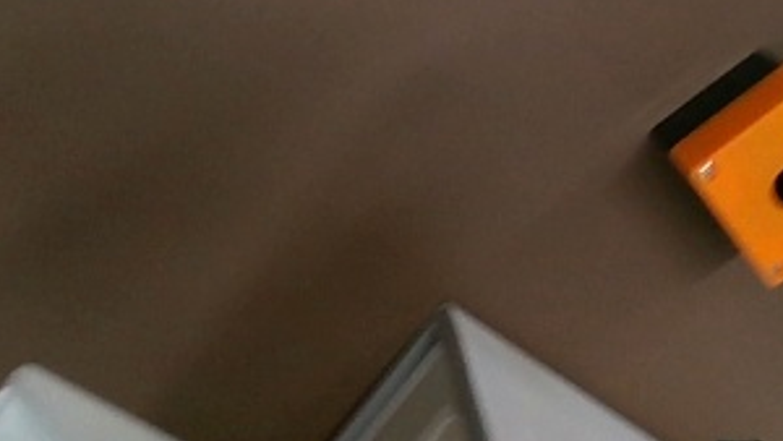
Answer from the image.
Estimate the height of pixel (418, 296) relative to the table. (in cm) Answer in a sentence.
It's 0.0 centimeters up.
